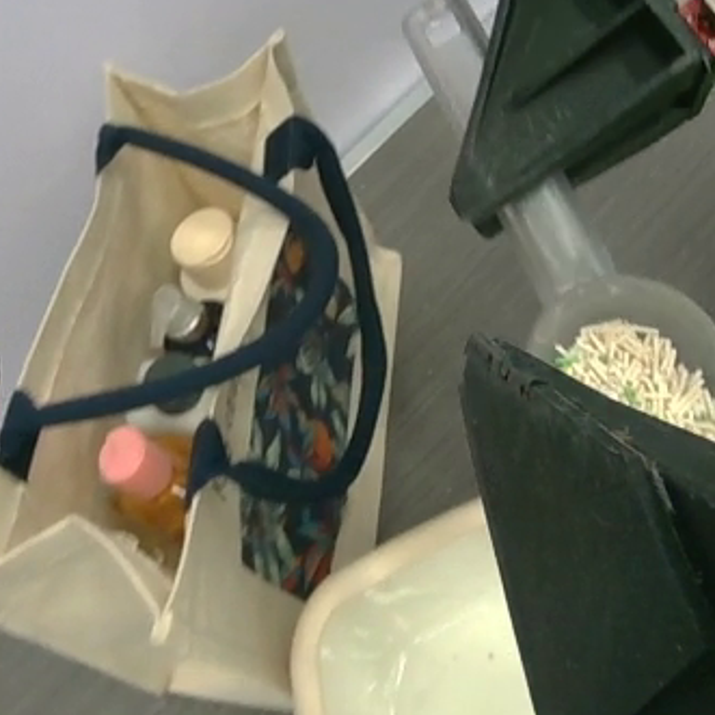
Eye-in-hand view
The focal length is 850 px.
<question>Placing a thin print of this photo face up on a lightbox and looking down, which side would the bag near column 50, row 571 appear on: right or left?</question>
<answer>left</answer>
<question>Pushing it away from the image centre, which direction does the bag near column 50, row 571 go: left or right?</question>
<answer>left</answer>
